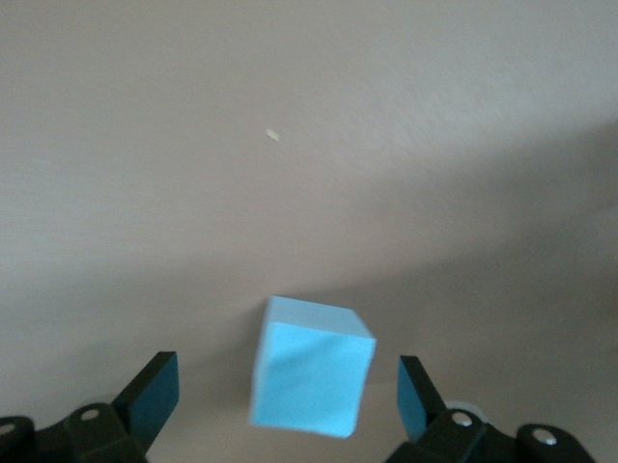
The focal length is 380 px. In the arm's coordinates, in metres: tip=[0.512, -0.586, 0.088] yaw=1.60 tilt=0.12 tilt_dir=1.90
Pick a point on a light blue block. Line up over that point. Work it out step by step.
Light blue block: at (316, 347)
Going straight down, the gripper lands at: (285, 352)
Gap right in the image ≈ 0.016 m
Gap up in the image ≈ 0.002 m
Image right, in the arm's axes = (cos(yaw), sin(yaw)) = (cos(1.60), sin(1.60)) = (-0.029, 1.000)
Image up, in the arm's axes = (-sin(yaw), cos(yaw)) = (-1.000, -0.029)
Move = gap right * image right + gap up * image up = 0.016 * (-0.029, 1.000) + 0.002 * (-1.000, -0.029) = (-0.002, 0.016) m
New position = tip + move = (0.512, -0.586) + (-0.002, 0.016) = (0.510, -0.570) m
Length of the move = sqrt((-0.002)^2 + 0.016^2) = 0.016 m
Lined up before the move (within 0.02 m)? 0.016 < 0.02, so yes
